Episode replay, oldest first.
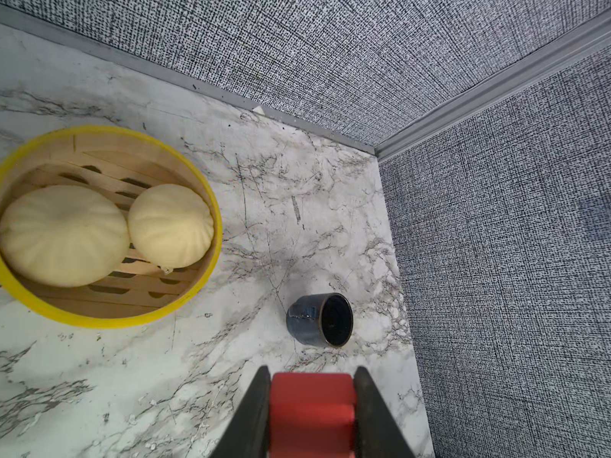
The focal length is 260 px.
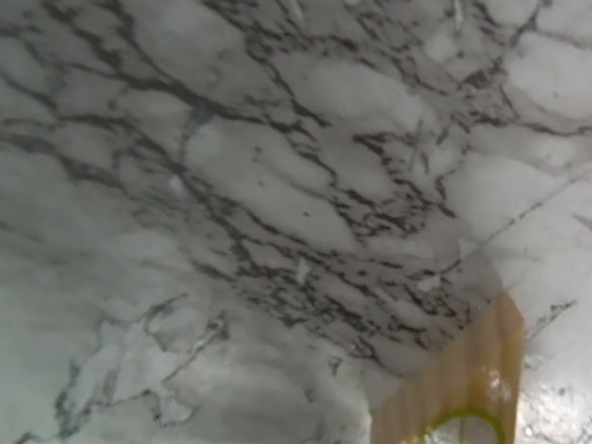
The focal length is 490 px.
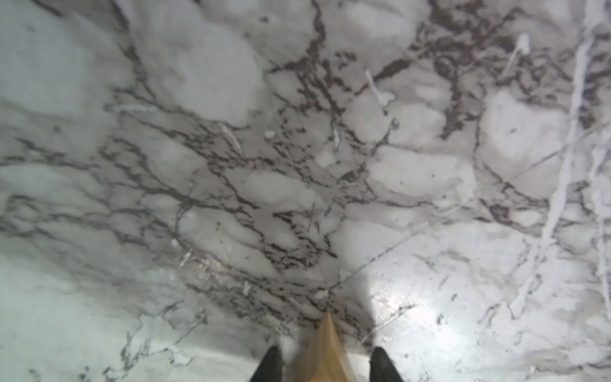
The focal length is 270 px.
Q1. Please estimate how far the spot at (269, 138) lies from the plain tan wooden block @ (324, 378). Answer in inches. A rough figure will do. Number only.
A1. 3

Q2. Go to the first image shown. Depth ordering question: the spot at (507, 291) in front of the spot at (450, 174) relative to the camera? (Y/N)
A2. Y

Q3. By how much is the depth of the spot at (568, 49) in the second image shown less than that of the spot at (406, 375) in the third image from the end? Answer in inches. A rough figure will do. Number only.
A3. 18

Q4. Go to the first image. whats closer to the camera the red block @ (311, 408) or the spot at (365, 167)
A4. red block @ (311, 408)

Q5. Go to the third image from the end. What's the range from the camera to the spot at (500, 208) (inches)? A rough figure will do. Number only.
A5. 20

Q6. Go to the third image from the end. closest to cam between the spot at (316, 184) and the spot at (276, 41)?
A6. spot at (276, 41)

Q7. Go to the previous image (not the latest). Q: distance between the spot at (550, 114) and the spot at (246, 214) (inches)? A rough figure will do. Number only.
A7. 2

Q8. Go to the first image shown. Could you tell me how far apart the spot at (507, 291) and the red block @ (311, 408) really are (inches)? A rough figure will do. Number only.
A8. 23

